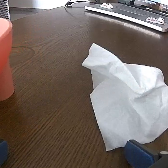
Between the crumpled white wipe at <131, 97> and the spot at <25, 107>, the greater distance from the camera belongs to the spot at <25, 107>.
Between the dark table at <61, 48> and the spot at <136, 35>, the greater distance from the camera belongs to the spot at <136, 35>.
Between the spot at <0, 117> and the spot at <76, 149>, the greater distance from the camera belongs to the spot at <0, 117>.
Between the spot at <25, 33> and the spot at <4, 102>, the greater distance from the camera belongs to the spot at <25, 33>.
